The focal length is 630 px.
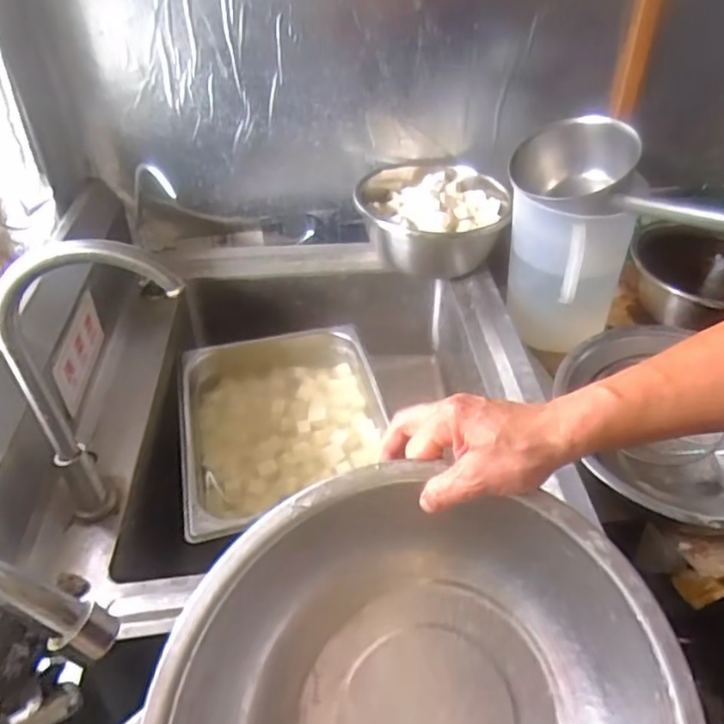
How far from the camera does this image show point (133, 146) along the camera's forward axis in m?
1.034

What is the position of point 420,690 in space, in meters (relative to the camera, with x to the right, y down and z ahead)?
(0.047, 0.246, 0.511)

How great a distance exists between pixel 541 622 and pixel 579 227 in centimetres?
50.3

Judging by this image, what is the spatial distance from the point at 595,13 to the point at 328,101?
1.929ft

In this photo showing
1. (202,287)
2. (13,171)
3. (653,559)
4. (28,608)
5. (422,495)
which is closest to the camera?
(28,608)

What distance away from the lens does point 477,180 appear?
1.072 meters

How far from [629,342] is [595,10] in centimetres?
70.5

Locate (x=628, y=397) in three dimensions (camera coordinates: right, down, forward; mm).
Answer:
(188, 25, 432)

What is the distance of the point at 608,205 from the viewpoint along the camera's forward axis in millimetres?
781

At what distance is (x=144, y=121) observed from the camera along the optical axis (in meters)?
0.980

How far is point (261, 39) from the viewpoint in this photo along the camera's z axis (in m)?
0.912

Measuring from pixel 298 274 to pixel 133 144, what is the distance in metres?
0.337

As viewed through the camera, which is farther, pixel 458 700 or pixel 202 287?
pixel 202 287

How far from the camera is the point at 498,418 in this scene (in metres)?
0.454

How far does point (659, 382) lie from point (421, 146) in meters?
0.755

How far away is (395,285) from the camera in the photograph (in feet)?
3.406

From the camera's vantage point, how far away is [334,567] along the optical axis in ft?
1.645

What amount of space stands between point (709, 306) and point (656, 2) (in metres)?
0.551

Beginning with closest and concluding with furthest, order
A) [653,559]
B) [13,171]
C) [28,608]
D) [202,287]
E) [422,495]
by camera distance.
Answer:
[28,608]
[422,495]
[653,559]
[13,171]
[202,287]

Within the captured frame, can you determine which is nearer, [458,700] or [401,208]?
[458,700]

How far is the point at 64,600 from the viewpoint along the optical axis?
324 millimetres

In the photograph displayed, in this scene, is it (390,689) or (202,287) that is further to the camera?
(202,287)

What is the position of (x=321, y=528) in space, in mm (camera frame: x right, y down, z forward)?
(-27, 120, 491)
